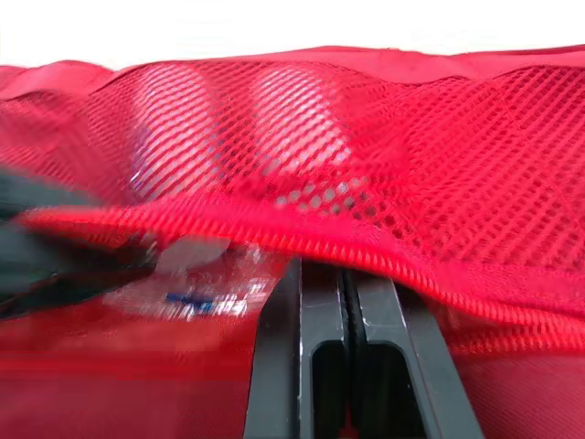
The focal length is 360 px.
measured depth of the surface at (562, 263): 8 centimetres
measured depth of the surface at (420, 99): 13 centimetres
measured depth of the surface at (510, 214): 9 centimetres
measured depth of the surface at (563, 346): 7 centimetres
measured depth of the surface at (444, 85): 13 centimetres
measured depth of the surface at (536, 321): 7 centimetres
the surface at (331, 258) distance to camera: 7 centimetres
